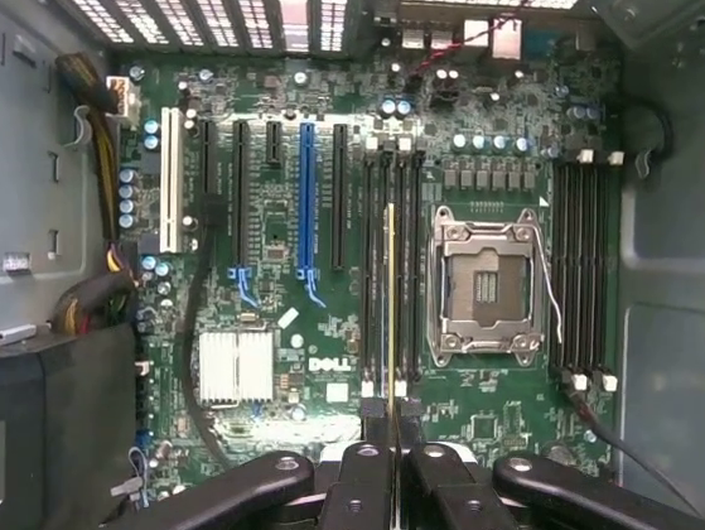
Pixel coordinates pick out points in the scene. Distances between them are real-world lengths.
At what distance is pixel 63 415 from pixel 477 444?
0.24 m

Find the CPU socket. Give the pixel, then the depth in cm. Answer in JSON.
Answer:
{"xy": [486, 283], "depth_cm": 31.9}

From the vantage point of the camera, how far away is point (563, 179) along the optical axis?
32.2 centimetres

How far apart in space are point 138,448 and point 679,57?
0.38 meters

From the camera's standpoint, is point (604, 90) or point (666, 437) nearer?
point (666, 437)

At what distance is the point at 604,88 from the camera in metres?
0.33

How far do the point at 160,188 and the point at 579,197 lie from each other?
26.8cm

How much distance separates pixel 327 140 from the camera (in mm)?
314

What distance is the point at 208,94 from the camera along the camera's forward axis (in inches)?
12.15

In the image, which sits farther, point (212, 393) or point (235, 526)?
point (212, 393)

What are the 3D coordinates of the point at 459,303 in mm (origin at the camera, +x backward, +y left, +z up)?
(-319, -69, -25)

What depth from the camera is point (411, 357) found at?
317 millimetres

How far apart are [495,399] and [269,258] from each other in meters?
0.17

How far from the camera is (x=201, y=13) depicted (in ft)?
0.84

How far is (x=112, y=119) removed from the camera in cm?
29.2

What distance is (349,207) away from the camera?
315 millimetres

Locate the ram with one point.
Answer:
(392, 318)

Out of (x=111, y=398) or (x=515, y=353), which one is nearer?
(x=111, y=398)

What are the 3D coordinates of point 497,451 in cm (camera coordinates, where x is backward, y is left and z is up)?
(-32.6, -9.6, -12.3)
